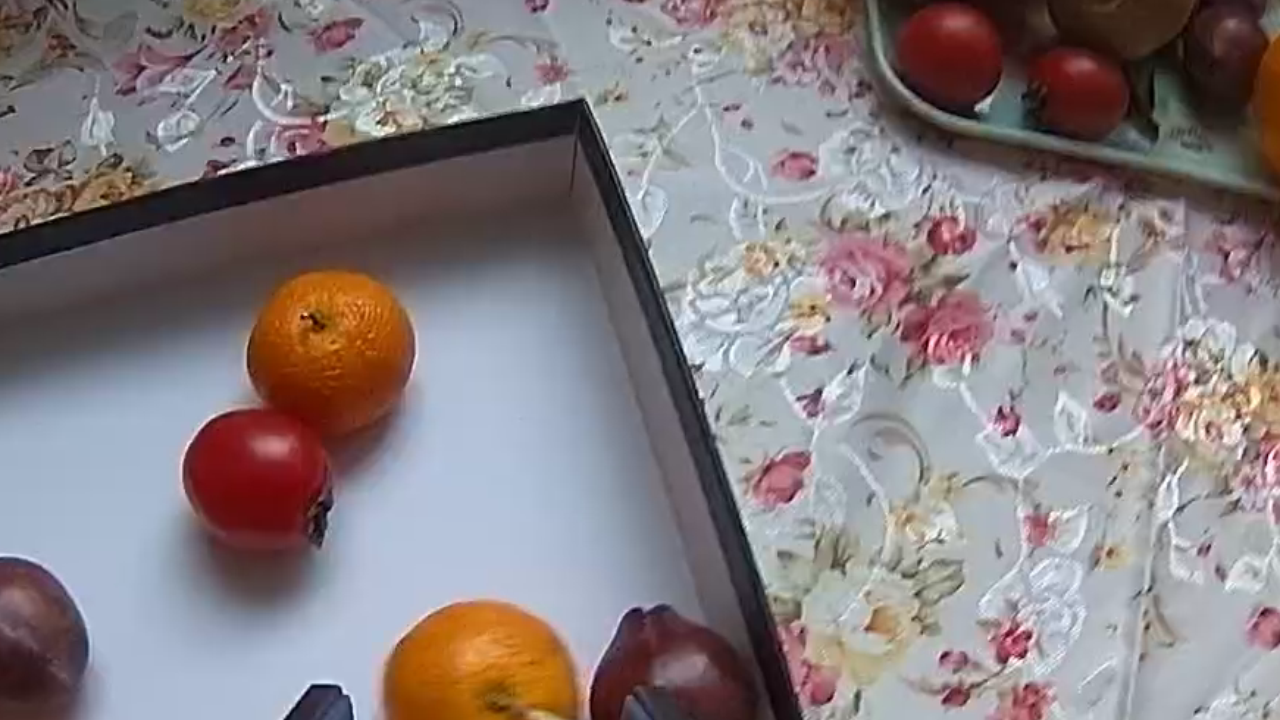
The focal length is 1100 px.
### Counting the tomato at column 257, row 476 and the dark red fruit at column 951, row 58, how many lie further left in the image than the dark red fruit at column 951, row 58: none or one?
One

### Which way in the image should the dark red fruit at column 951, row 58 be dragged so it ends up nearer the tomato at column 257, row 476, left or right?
Left

